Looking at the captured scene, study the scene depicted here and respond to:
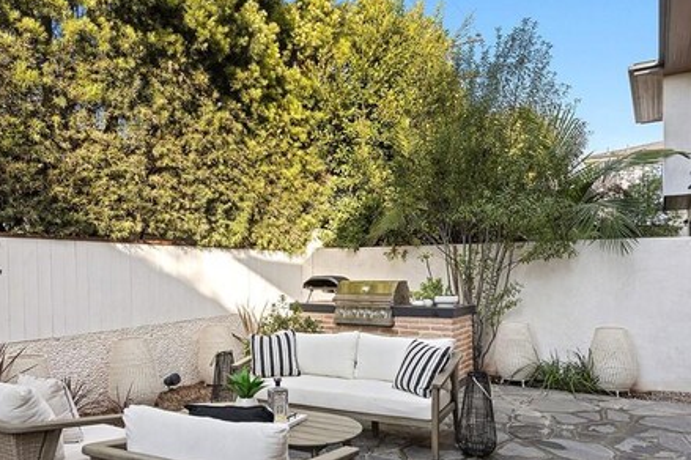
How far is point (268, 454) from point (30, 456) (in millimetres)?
1512

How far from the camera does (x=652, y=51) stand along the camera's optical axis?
11.5 metres

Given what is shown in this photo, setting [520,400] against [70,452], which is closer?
[70,452]

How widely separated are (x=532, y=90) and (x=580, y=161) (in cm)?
114

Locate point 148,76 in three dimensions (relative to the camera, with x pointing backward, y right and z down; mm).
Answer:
(-6181, -2274, -1759)

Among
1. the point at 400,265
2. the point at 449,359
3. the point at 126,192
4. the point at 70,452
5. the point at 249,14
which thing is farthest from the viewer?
the point at 400,265

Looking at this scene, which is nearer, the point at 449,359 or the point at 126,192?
the point at 449,359

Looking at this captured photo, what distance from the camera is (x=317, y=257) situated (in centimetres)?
939

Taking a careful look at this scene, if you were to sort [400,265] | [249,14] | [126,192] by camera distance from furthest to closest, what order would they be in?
[400,265]
[249,14]
[126,192]

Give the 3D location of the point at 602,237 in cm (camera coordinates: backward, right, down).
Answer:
(-744, 330, 12)

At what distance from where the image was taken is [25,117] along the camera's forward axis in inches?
192

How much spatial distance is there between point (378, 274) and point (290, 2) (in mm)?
4471

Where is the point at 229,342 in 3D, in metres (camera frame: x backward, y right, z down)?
(-6.97, -1.55, 1.50)

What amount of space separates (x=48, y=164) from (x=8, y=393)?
3058 millimetres

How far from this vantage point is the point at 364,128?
8917 millimetres

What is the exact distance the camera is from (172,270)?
6635 millimetres

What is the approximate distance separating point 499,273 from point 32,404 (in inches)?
254

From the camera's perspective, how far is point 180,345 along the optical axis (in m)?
6.69

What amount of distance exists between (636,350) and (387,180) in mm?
4051

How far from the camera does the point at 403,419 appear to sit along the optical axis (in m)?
4.51

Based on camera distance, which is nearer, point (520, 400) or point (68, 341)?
point (68, 341)

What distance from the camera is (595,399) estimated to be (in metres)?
6.71

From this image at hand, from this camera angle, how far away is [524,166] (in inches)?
289
